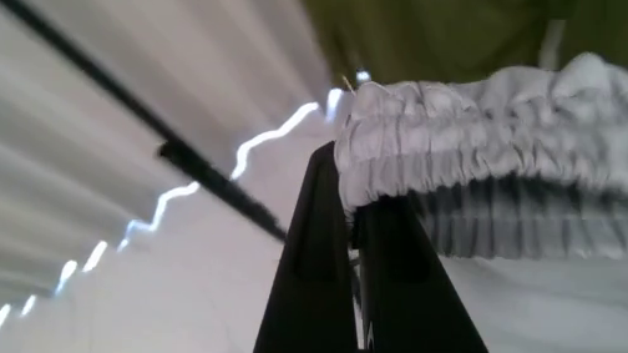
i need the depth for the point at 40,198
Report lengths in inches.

Approximately 51.3 inches.

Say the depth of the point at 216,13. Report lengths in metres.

Approximately 1.126 metres.

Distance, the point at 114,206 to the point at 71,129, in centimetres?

Approximately 36.3 centimetres.

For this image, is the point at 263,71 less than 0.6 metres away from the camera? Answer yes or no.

No.

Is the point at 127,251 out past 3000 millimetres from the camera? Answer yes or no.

No.

